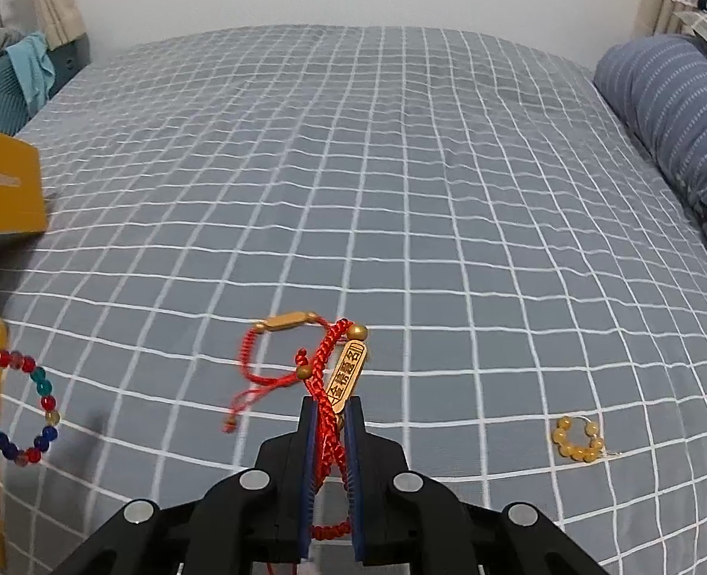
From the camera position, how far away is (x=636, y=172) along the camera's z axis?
0.502 meters

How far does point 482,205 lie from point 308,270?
21.1cm

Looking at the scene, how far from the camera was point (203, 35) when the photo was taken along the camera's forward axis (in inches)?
30.42

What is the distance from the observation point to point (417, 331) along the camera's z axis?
0.859ft

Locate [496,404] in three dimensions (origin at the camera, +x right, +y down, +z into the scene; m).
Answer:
(0.095, 0.075, 0.222)

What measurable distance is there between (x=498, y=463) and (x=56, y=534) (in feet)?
0.956

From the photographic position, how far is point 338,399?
0.118 metres

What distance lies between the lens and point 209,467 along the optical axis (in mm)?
186

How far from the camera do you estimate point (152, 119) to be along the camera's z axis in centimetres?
54.9

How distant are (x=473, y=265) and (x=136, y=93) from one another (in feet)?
2.592

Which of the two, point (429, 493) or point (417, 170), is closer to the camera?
point (429, 493)

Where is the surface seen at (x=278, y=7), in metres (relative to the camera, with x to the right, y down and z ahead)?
(-0.184, -0.750, 0.765)

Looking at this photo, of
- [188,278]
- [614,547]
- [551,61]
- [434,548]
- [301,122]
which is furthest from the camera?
[551,61]

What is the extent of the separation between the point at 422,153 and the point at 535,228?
176mm

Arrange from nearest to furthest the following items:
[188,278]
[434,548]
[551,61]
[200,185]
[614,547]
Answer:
1. [434,548]
2. [614,547]
3. [188,278]
4. [200,185]
5. [551,61]

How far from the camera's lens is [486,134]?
512 millimetres

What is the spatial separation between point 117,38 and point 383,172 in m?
1.065

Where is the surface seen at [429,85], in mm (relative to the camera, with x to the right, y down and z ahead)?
(147, -383, 620)

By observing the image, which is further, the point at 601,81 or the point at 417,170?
the point at 601,81

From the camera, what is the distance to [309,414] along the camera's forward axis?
101mm

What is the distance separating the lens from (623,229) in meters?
0.380

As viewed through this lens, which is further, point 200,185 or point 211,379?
point 200,185

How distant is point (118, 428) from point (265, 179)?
29.8 cm
